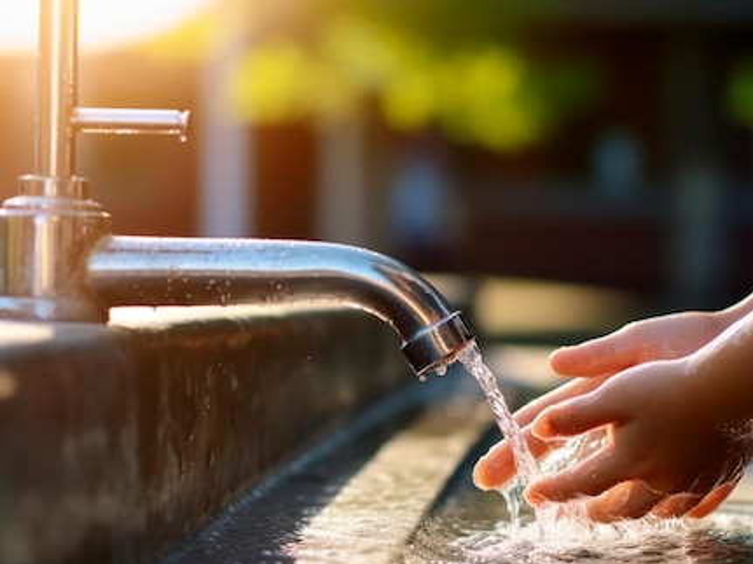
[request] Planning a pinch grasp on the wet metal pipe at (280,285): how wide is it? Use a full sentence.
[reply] A grasp on the wet metal pipe at (280,285) requires a jaw opening of about 3 cm.
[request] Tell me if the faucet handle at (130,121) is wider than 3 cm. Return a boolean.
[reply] false
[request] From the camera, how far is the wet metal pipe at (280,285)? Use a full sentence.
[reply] The scene depth at the wet metal pipe at (280,285) is 127 cm.
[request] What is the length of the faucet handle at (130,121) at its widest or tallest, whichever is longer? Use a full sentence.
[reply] Judging from the image, the faucet handle at (130,121) is about 6 cm long.
